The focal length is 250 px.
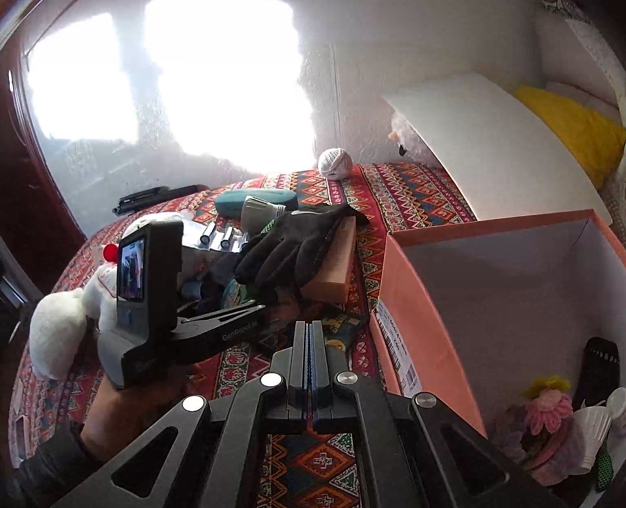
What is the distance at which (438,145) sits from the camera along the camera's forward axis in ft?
1.313

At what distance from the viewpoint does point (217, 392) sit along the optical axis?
219mm

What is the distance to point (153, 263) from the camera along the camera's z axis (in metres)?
0.141

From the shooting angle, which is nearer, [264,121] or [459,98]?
[459,98]

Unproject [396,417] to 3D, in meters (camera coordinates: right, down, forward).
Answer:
(0.025, 0.048, 0.061)

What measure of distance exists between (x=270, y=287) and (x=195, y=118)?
21.22 inches

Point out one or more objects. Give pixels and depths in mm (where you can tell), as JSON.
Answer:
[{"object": "open salmon-pink cardboard box", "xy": [400, 275], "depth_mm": 158}, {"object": "white stuffed toy", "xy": [60, 324]}, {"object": "white shuttlecock", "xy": [591, 430]}]

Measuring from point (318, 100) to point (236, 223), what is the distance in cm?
36.6

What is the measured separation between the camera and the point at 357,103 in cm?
53.8

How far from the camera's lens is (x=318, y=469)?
0.157 metres

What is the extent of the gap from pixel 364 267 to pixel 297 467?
9.79 inches

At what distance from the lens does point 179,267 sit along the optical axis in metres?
0.158

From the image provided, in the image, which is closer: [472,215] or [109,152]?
[472,215]

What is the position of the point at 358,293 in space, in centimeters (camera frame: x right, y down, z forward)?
(5.5, 4.7, 29.7)

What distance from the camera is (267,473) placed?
6.15 inches

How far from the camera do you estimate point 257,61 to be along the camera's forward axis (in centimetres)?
45.3

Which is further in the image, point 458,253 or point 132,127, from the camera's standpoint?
point 132,127

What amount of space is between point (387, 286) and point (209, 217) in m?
0.403
